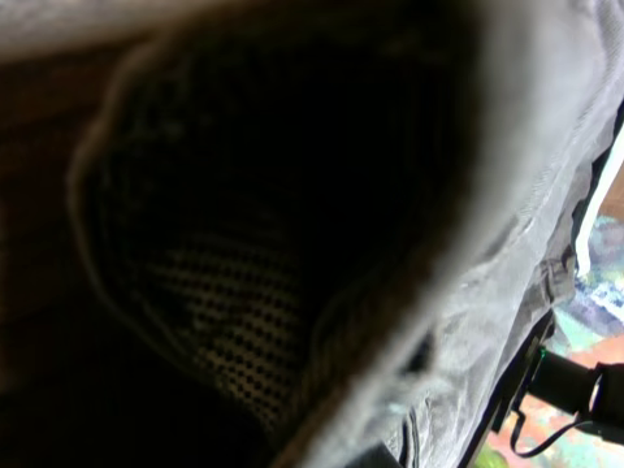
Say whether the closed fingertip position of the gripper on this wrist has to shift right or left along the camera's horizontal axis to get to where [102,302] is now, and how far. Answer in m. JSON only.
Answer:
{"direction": "left", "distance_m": 0.026}

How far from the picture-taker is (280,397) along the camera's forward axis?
6.6 cm

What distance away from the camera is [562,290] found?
0.456 metres

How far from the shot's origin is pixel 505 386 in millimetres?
477

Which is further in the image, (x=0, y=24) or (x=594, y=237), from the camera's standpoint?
(x=594, y=237)

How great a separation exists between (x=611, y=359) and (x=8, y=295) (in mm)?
1303

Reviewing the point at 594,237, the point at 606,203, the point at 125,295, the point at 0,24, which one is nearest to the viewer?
the point at 0,24

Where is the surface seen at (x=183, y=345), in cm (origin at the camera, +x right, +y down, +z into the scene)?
(-2.0, 1.8, 6.6)

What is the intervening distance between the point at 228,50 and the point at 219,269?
0.105 ft

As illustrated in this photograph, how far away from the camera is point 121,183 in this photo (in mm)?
57

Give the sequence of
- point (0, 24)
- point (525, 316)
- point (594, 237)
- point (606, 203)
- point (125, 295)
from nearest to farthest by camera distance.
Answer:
point (0, 24) → point (125, 295) → point (525, 316) → point (606, 203) → point (594, 237)

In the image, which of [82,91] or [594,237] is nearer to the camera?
[82,91]

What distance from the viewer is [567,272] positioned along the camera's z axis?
1.526 feet

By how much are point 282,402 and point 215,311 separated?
0.058ft

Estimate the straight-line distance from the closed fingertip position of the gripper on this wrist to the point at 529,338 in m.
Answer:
0.512

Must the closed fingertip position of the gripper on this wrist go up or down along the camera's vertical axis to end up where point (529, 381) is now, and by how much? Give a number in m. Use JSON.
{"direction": "down", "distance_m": 0.143}

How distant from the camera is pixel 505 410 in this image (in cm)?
47.3

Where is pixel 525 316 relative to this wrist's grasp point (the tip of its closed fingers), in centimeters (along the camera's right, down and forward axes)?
(19.3, 4.0, 28.3)

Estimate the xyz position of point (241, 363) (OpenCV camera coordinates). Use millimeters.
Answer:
(-11, 21, 67)

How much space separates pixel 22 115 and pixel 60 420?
0.041 meters

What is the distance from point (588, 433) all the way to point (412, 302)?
1.795 ft

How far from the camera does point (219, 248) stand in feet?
0.213

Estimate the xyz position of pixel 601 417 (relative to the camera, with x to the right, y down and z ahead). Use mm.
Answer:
(315, 201, 461)

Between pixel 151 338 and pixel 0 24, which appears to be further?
pixel 151 338

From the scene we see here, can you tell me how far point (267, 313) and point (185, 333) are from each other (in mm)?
13

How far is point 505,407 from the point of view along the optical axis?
0.472 meters

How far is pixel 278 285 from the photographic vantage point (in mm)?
66
